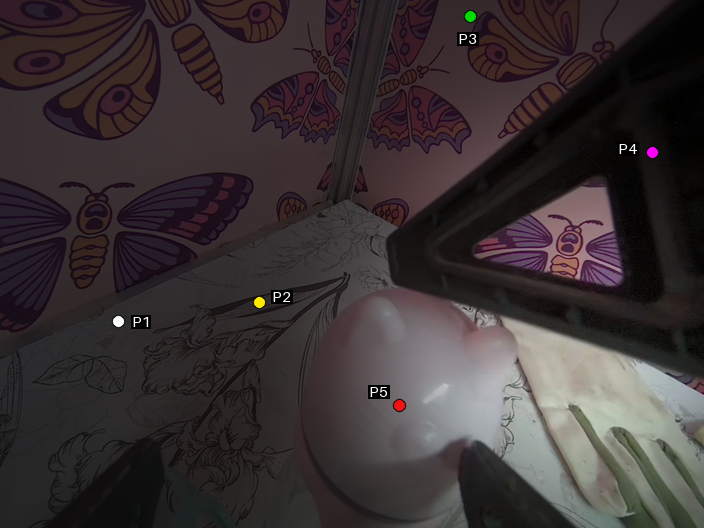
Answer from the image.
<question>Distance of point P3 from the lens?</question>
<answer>Depth: 0.432 m.</answer>
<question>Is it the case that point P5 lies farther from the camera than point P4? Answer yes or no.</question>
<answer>Yes.</answer>
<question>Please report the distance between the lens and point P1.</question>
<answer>Depth: 0.293 m.</answer>
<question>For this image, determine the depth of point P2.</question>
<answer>The depth is 0.357 m.</answer>
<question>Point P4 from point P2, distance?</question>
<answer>Best guess: 0.332 m.</answer>
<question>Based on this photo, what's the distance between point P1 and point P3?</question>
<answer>Around 0.509 m, point to point.</answer>
